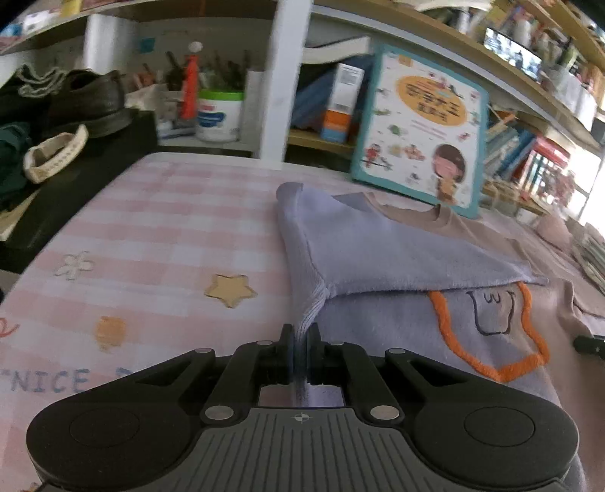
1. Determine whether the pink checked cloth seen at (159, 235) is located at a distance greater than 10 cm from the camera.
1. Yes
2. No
1. Yes
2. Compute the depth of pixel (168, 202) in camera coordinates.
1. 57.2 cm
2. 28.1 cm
2. 28.1 cm
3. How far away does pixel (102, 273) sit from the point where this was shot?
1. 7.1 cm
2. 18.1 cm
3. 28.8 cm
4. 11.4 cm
2. 18.1 cm
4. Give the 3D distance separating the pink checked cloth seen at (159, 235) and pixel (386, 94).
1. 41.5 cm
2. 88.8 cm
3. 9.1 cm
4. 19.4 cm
1. 41.5 cm
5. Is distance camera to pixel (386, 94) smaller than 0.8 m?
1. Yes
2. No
1. Yes
